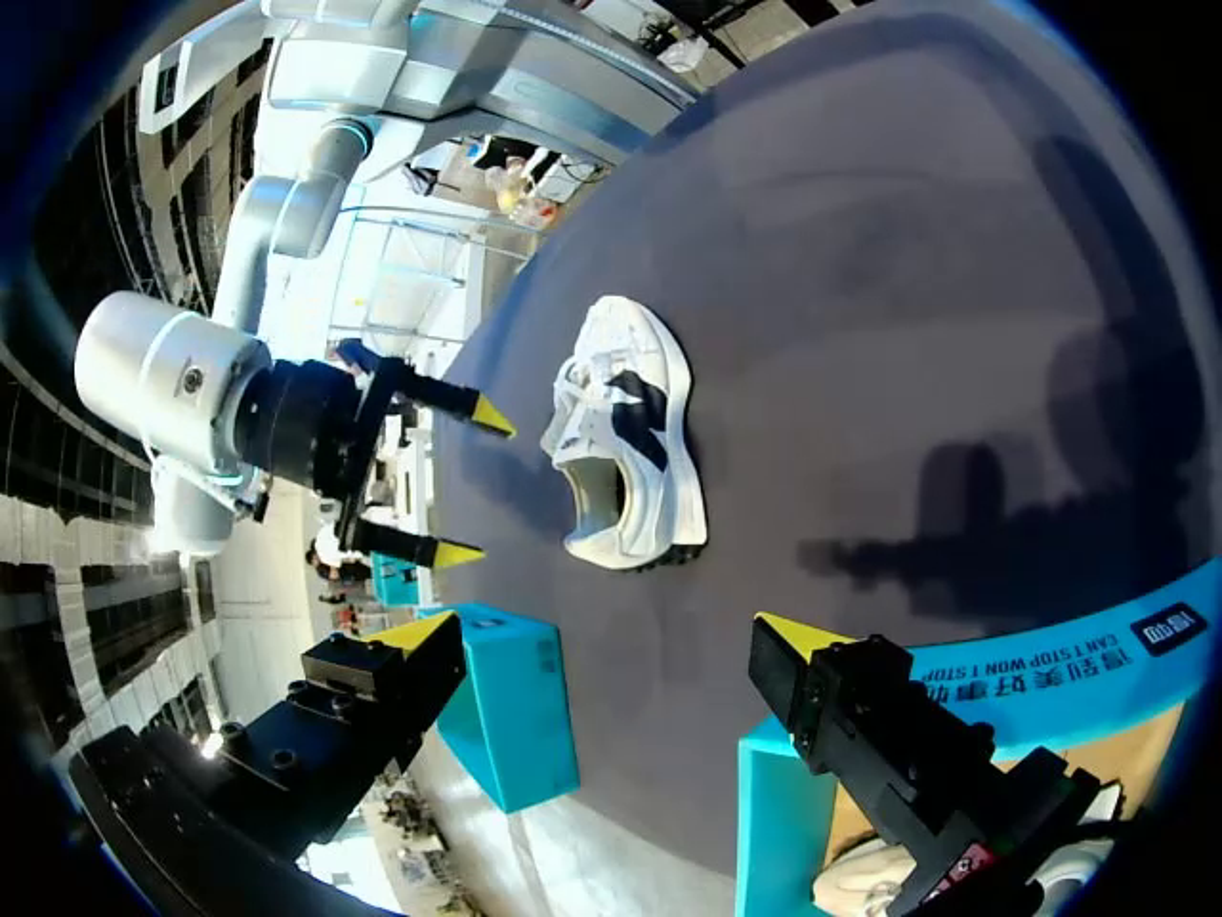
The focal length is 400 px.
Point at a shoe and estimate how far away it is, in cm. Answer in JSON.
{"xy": [617, 440], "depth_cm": 33.9}
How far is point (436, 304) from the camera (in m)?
3.756
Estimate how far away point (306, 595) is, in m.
6.255
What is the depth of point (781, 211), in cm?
29.5
